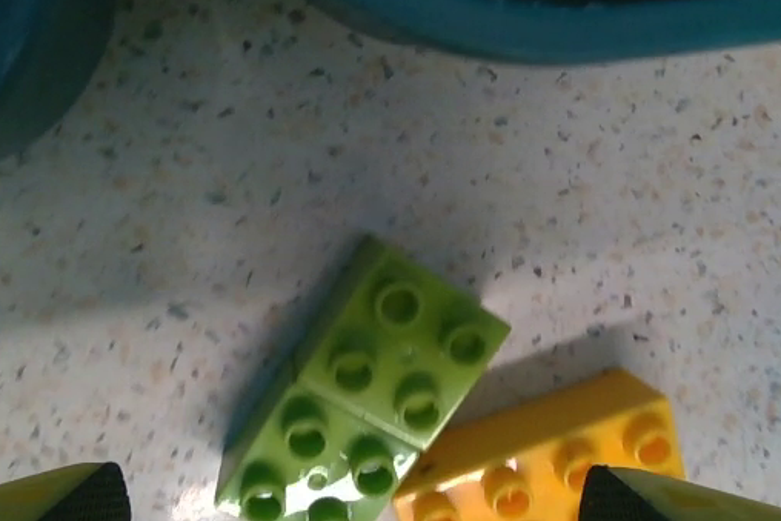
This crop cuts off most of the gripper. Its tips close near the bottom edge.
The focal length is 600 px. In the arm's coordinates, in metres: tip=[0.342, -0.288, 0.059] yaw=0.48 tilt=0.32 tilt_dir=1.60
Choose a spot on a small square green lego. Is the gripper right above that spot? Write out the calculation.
Small square green lego: pixel (398, 346)
Spot straight below the gripper: (335, 424)
Error right in the picture ≈ 0.013 m
Error up in the picture ≈ 0.016 m
Picture right, in the arm's axes = (cos(yaw), sin(yaw)) = (cos(0.48), sin(0.48)) = (0.887, 0.462)
Picture up, in the arm's axes = (-sin(yaw), cos(yaw)) = (-0.462, 0.887)
Move = error right · picture right + error up · picture up = 0.013 · (0.887, 0.462) + 0.016 · (-0.462, 0.887) = (0.004, 0.020) m
Target = tip + move = (0.342, -0.288) + (0.004, 0.020) = (0.346, -0.268) m
Distance to move = √(0.004² + 0.020²) = 0.02040 m
Lined up (within 0.02 m)? 0.02040 ≥ 0.02, so no
